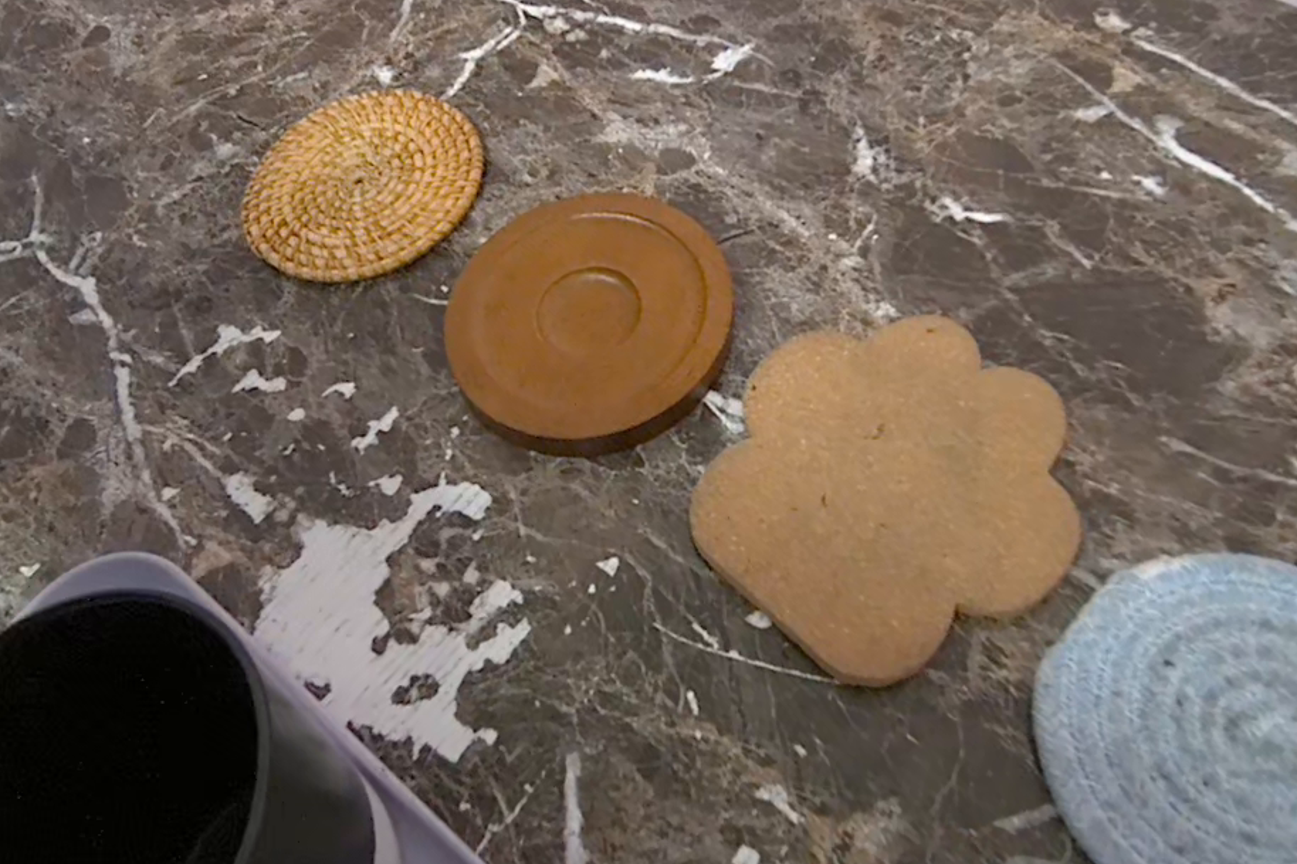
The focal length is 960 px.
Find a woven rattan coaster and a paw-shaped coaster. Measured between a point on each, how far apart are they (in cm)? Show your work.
Woven rattan coaster: pixel (361, 195), depth ≈ 41.3 cm
Paw-shaped coaster: pixel (880, 514), depth ≈ 30.5 cm
Gap across the image ≈ 23.1 cm
Depth gap = 41.3 - 30.5 = 10.8 cm
Total distance = √(gap across the image² + depth gap²) = √(23.1² + 10.8²) = 25.5 cm
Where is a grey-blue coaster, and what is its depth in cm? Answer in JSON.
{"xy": [1259, 756], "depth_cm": 25.6}
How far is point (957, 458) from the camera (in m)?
0.311
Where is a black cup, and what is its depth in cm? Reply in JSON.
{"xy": [95, 768], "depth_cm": 23.5}
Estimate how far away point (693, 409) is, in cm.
34.0
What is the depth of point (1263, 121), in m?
0.377
